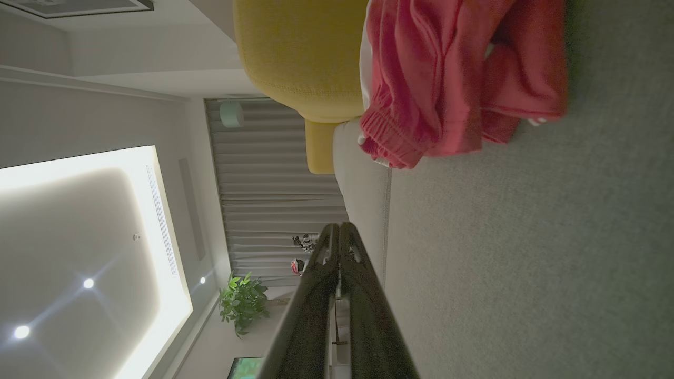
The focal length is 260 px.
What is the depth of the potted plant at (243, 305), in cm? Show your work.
Real span ≈ 74.2 cm
Opposite edges: (241, 278), (246, 334)
Apparent span = √((246 − 241)² + (334 − 278)²) = 56 px
Distance from the camera = focal length × real span / apparent span = 260 × 74.2 / 56 = 344.5 cm
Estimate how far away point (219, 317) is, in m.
3.747
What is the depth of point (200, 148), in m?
3.716
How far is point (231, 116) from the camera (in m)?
3.109
